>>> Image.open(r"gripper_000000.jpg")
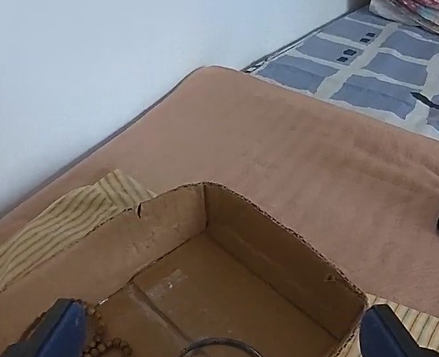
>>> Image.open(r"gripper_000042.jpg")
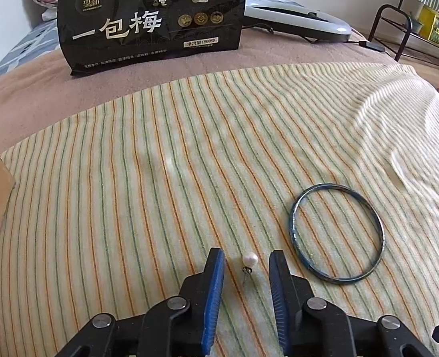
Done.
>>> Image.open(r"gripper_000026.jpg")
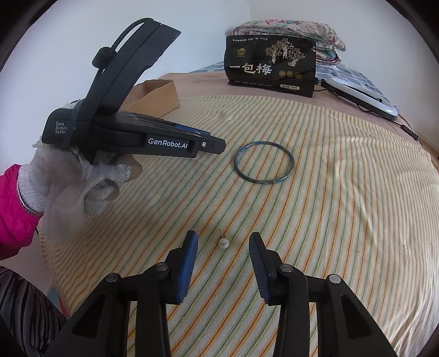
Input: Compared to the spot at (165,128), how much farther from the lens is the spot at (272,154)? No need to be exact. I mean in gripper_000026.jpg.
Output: ~9 cm
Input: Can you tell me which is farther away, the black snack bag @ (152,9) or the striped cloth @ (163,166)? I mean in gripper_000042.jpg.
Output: The black snack bag
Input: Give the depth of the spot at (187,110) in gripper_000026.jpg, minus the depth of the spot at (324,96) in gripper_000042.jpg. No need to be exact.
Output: 8 cm
